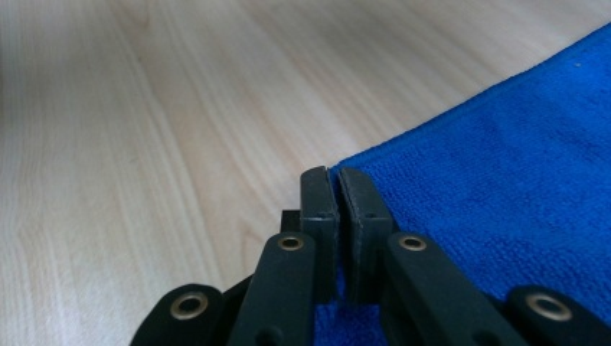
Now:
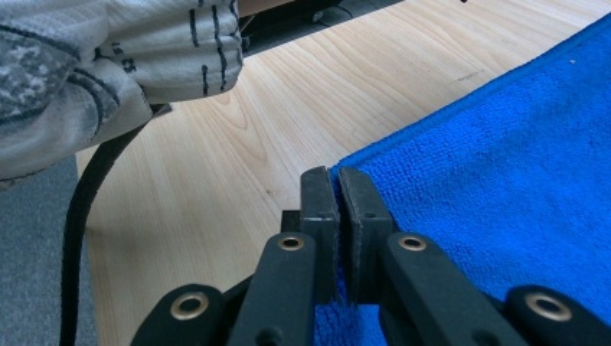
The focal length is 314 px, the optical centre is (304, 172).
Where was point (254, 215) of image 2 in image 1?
[116, 85]
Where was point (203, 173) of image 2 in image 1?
[67, 41]
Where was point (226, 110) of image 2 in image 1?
out of view
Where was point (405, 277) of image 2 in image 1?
on the gripper
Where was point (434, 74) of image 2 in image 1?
out of view
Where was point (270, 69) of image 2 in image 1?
out of view
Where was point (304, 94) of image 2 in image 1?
out of view
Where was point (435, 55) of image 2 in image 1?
out of view
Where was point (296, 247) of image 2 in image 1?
on the gripper
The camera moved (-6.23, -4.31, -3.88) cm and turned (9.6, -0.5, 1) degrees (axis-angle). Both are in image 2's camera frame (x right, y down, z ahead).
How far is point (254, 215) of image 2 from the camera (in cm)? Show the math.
Match in image 1: (116, 85)
Lens distortion: small
Without the rotation = (116, 85) rotated by (-9.6, 0.5, -1) degrees = (124, 143)
Disparity in x = 124 - 254 = -130 px
Pixels from centre = 124 - 304 = -180 px
Depth = (focal length * move right - pixels from centre * move ahead) / disparity = (314 * (-6.23) - (-180) * (-3.88)) / (-130) = (-1956.22 - 698.4) / (-130) = -2654.62 / (-130) = 20.4 cm
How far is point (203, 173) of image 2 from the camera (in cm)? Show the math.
Match in image 1: (67, 41)
Lens distortion: small
Without the rotation = (67, 41) rotated by (-9.6, 0.5, -1) degrees = (82, 104)
Disparity in x = 82 - 203 = -121 px
Pixels from centre = 82 - 304 = -222 px
Depth = (focal length * move right - pixels from centre * move ahead) / disparity = (314 * (-6.23) - (-222) * (-3.88)) / (-121) = (-1956.22 - 861.36) / (-121) = -2817.58 / (-121) = 23.3 cm
